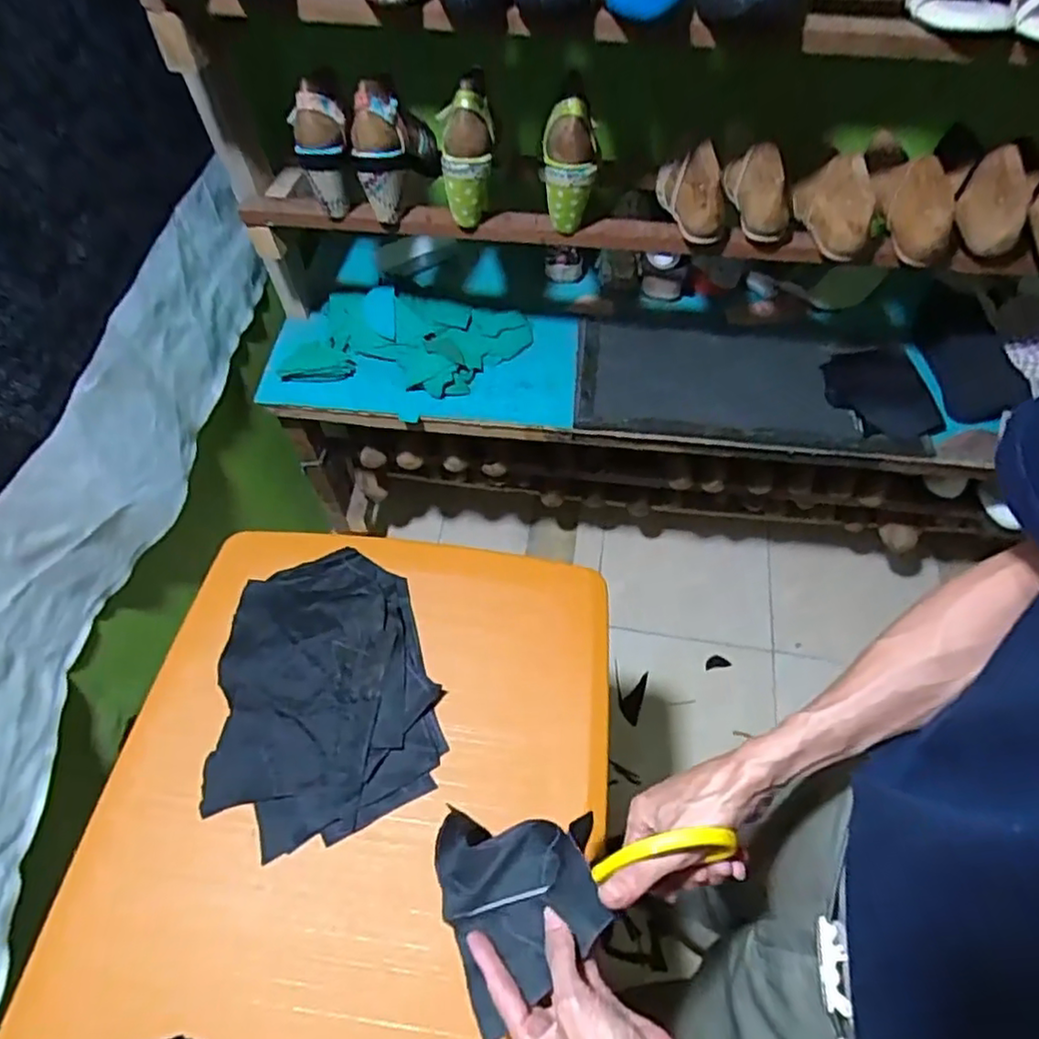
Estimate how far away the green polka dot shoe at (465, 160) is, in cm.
78.1
